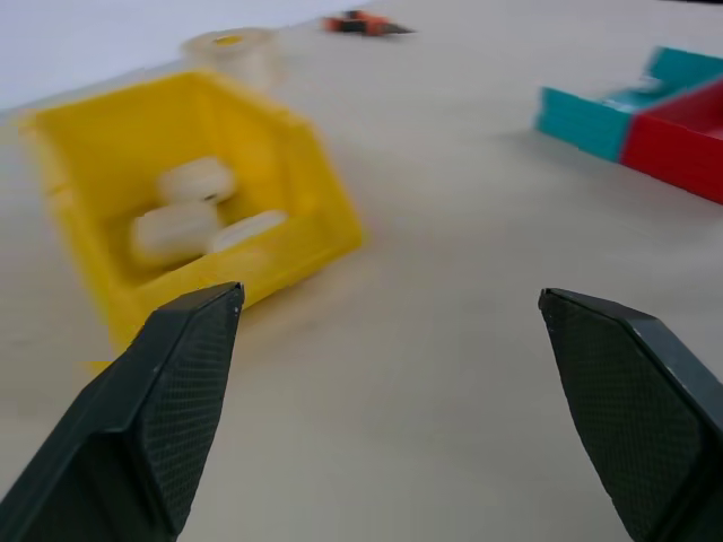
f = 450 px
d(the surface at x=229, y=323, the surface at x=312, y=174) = 14.3 cm
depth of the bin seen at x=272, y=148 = 24.3 cm
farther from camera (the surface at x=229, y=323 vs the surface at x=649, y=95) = the surface at x=649, y=95
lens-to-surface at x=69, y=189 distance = 19.7 cm
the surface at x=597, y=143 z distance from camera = 33.6 cm
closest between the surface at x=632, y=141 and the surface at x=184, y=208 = the surface at x=184, y=208
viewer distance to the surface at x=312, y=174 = 22.1 cm
